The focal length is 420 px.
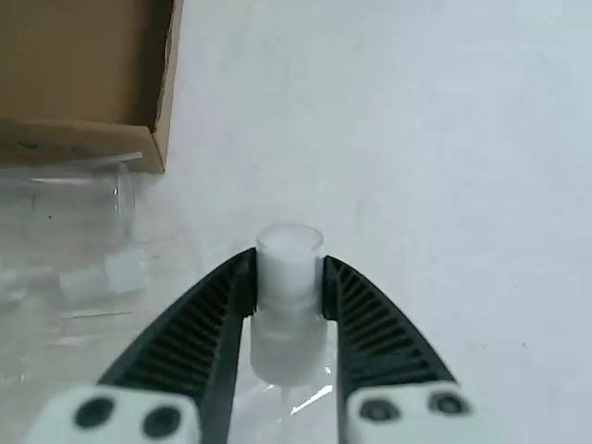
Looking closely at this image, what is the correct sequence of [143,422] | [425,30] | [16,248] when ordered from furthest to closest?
[425,30] > [16,248] > [143,422]

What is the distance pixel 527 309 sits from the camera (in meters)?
0.282

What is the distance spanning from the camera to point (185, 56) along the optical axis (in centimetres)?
28.5

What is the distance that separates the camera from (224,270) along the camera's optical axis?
0.125 meters

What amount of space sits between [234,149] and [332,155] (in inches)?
2.66

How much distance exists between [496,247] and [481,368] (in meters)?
0.085

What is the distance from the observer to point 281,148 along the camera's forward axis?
286 mm

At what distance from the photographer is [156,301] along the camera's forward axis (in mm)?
233

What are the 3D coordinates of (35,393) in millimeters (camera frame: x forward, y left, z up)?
(209, 134, -86)

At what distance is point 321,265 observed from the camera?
0.444 ft

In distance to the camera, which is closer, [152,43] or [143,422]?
[143,422]

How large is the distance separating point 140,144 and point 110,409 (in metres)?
0.166

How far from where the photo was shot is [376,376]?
8.7cm

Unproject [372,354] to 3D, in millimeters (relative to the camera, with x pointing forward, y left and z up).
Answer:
(94, -16, -30)

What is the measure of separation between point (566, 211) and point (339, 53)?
0.208m

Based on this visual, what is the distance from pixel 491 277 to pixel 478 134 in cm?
11.1

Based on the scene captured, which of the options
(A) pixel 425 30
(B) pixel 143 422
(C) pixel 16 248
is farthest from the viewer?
(A) pixel 425 30

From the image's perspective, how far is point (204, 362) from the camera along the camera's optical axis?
0.093 m

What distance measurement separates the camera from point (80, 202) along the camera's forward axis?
0.237 meters

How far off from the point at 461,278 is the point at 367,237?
70 millimetres

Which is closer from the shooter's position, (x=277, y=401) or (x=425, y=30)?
(x=277, y=401)

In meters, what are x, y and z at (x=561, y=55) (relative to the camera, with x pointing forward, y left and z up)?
(0.361, -0.223, 0.144)

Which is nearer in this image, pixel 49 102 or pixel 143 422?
pixel 143 422
